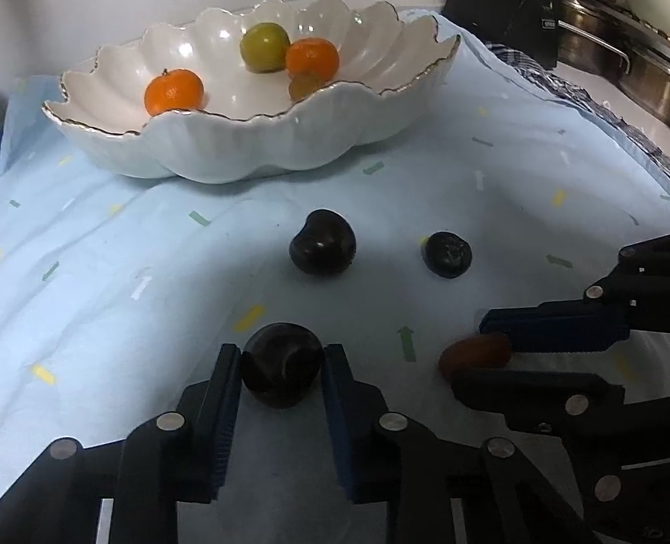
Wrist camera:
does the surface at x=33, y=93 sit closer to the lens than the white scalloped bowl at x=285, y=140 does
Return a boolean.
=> False
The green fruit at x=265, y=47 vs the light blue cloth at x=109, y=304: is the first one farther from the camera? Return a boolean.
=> True
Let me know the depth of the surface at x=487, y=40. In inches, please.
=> 15.1 in.
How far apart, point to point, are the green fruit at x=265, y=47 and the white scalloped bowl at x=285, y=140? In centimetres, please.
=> 19.1 cm.
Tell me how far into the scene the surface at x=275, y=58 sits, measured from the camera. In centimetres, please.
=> 27.8 cm.
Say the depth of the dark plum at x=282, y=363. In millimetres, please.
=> 112 mm.
